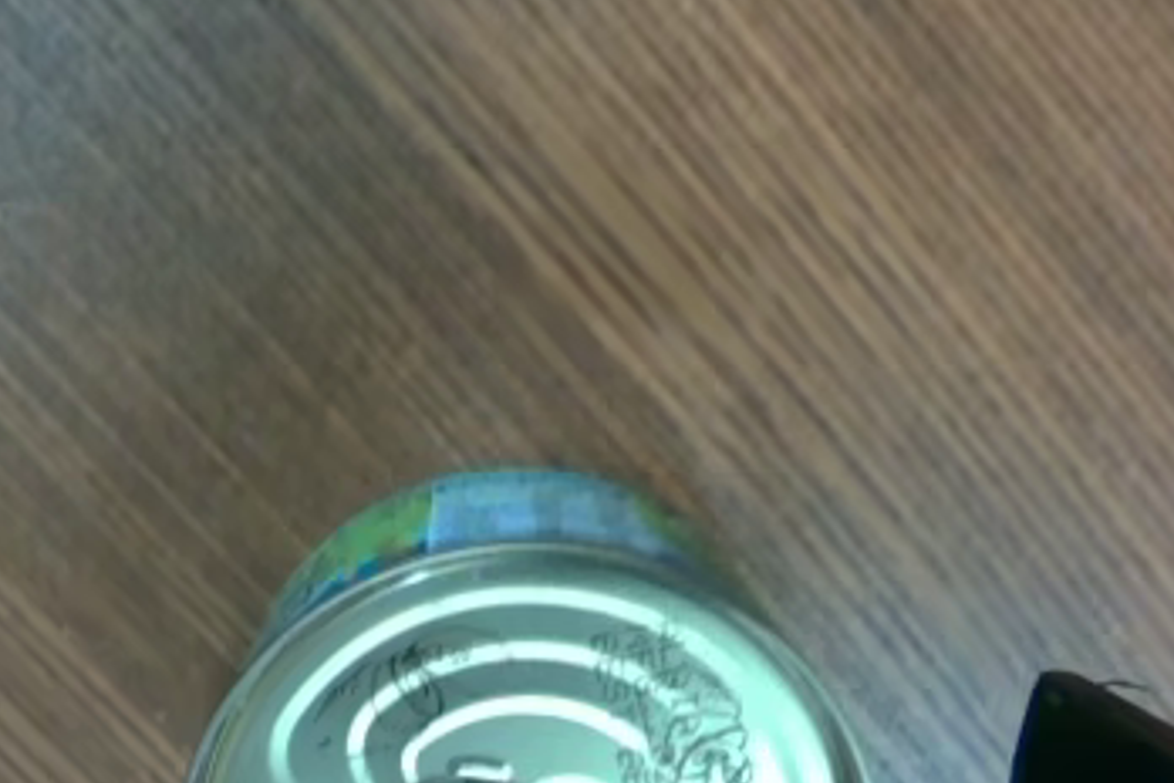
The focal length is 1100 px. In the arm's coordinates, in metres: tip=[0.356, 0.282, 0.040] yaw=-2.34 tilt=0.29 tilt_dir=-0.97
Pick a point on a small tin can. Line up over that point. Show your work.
Small tin can: pixel (524, 747)
Going straight down, the gripper lands at: (477, 633)
Offset right in the picture ≈ 0.005 m
Offset up in the picture ≈ -0.012 m
Picture right, in the arm's axes = (cos(yaw), sin(yaw)) = (cos(-2.34), sin(-2.34)) = (-0.696, -0.718)
Picture up, in the arm's axes = (-sin(yaw), cos(yaw)) = (0.718, -0.696)
Move = offset right × picture right + offset up × picture up = 0.005 × (-0.696, -0.718) + (-0.012) × (0.718, -0.696) = (-0.012, 0.005) m
Goal = tip + move = (0.356, 0.282) + (-0.012, 0.005) = (0.344, 0.287) m
Distance to move = √((-0.012)² + 0.005²) = 0.013 m
Lined up already (within 0.02 m)? 0.013 < 0.02, so yes
